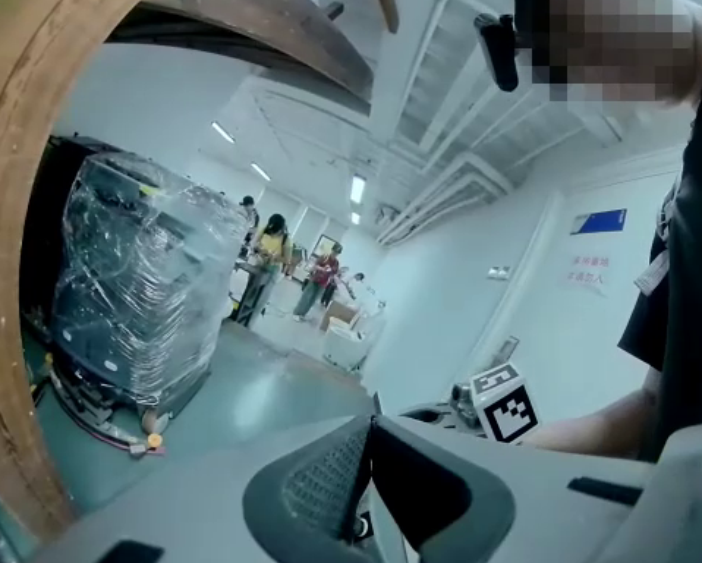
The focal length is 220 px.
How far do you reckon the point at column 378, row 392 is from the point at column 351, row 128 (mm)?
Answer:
Just about 2968 mm.
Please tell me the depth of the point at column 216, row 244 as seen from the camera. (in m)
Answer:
Its depth is about 0.794 m.
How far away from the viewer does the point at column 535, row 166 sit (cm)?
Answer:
I'd estimate 135.0 cm.
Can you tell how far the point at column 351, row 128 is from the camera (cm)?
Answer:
It's 231.0 cm away.
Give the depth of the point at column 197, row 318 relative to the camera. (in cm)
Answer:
Close to 85.6 cm.
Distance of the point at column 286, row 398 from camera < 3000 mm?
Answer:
Yes.
